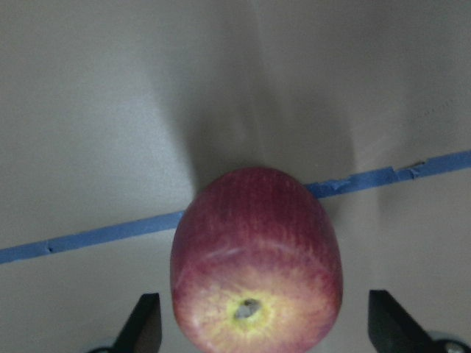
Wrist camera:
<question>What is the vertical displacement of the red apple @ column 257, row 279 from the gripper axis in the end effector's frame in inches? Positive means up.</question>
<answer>1.0</answer>
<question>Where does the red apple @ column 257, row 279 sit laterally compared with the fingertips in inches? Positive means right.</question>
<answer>-0.2</answer>
